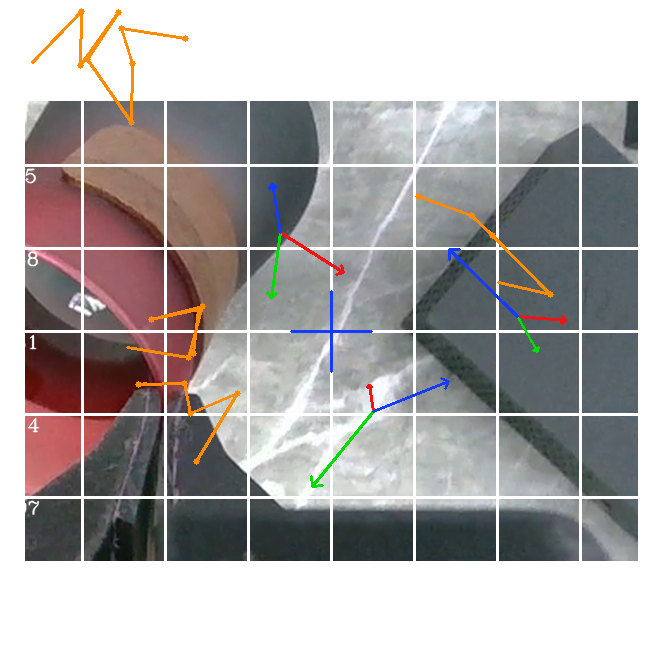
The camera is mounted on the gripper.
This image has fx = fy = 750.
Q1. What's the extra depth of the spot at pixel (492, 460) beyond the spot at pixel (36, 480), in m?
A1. 0.141 meters

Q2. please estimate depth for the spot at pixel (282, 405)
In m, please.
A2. 0.286 meters

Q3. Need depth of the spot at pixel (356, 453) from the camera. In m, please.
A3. 0.292 meters

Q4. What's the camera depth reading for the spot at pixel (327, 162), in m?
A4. 0.296 meters

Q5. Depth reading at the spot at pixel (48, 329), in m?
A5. 0.177 meters

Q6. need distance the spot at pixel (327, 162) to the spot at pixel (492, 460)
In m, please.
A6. 0.132 meters

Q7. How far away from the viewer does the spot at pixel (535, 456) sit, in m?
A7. 0.311 meters

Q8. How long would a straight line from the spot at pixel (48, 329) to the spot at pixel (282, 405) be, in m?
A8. 0.123 meters

